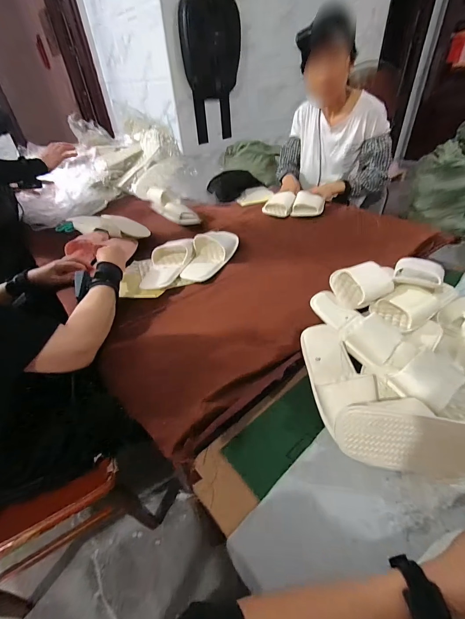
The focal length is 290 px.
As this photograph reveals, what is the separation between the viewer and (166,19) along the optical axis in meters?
1.832

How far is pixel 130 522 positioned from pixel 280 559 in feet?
2.782

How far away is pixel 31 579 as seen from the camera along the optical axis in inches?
34.82

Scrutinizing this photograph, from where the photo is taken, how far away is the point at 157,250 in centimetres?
77.6

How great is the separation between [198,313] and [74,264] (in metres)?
0.369

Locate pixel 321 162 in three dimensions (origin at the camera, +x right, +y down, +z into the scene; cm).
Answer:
(37.7, -62.8, 121.7)

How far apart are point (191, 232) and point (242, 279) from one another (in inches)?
15.29

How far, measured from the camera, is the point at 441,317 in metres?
0.650

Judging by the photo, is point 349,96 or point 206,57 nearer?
point 349,96

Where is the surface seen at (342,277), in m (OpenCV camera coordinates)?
(0.250, -0.072, 0.650)

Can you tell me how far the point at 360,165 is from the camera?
113.8 cm

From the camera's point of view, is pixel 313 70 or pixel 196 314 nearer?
pixel 196 314

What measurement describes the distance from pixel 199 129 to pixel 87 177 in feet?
5.041

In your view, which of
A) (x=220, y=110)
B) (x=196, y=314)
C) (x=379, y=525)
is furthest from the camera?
(x=220, y=110)

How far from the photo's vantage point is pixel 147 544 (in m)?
0.952

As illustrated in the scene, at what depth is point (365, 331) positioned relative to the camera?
567 mm

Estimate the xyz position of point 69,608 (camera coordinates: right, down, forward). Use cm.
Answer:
(-48.5, 89.2, 85.1)

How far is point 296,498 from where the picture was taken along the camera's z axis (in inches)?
16.97

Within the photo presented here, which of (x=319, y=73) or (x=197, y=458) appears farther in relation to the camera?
(x=319, y=73)

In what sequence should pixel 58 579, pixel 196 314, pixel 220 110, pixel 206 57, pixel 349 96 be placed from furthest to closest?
pixel 220 110 > pixel 206 57 > pixel 349 96 > pixel 58 579 > pixel 196 314

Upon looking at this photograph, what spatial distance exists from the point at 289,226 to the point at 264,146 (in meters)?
1.796

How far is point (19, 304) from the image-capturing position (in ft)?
2.410

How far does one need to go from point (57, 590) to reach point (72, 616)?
9.7cm
